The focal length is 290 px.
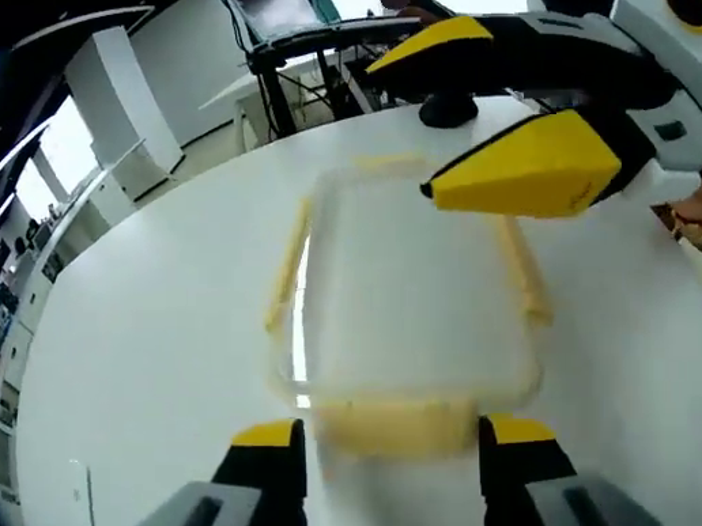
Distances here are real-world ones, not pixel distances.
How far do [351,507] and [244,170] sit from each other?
38.7 centimetres

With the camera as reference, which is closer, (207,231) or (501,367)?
(501,367)

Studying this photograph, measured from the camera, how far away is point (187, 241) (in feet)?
0.94

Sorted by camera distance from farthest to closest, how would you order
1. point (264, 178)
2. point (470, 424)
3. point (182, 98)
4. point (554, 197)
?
point (182, 98) → point (264, 178) → point (470, 424) → point (554, 197)

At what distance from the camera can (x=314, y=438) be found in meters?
0.12

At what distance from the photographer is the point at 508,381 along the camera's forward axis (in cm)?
11.4

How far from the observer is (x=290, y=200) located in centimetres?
26.9

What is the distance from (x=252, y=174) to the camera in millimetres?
343

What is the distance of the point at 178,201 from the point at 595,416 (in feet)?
1.68

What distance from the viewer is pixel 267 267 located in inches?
8.42

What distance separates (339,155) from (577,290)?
0.27 metres

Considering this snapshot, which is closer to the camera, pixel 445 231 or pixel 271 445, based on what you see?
pixel 271 445

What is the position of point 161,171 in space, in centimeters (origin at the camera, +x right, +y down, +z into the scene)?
(-253.4, -123.2, 305.1)

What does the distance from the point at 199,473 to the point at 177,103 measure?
15.918 ft

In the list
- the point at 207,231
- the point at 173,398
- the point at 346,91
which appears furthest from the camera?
the point at 346,91

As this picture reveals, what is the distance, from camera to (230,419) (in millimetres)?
140

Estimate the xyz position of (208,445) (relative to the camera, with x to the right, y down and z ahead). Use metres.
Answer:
(-0.090, 0.105, 0.131)

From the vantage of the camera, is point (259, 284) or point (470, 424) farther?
point (259, 284)

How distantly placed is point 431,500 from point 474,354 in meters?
0.08

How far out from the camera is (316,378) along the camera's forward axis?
144 mm

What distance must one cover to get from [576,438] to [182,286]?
30.7 centimetres

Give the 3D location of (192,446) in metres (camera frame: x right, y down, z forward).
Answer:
(-0.104, 0.109, 0.132)

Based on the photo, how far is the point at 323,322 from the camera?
0.17 m
